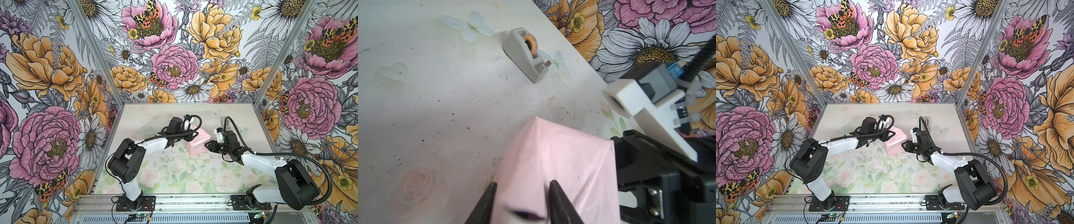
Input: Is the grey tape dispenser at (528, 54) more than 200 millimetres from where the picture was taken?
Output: Yes.
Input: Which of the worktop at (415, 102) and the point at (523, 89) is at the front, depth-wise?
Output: The worktop at (415, 102).
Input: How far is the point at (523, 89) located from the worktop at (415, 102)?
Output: ~192 millimetres.
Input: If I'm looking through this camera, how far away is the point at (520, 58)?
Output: ~320 millimetres.
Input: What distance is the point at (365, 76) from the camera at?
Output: ~169 millimetres.
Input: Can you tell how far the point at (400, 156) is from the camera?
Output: ~156 millimetres.
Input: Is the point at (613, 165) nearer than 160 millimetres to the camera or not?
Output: Yes.
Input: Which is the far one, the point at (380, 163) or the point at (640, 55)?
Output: The point at (640, 55).
